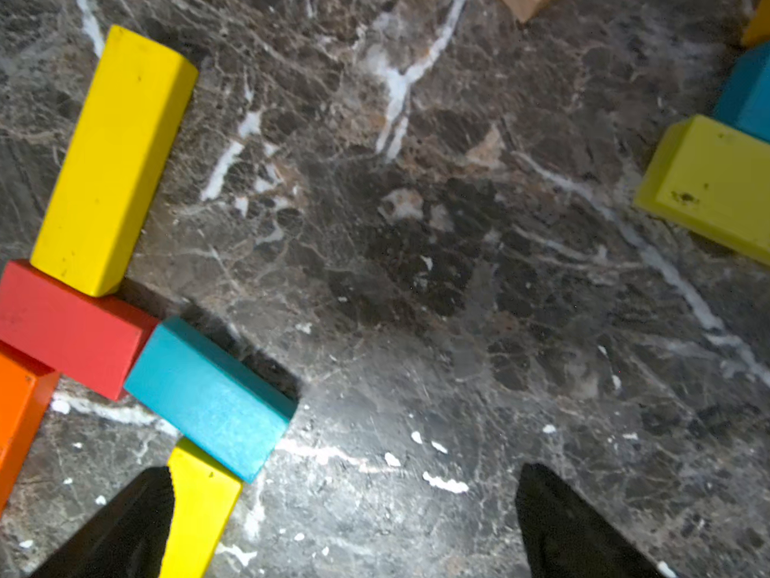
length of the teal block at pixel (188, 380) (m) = 0.06
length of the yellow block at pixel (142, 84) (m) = 0.09
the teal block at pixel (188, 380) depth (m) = 0.15
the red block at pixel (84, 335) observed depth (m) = 0.15
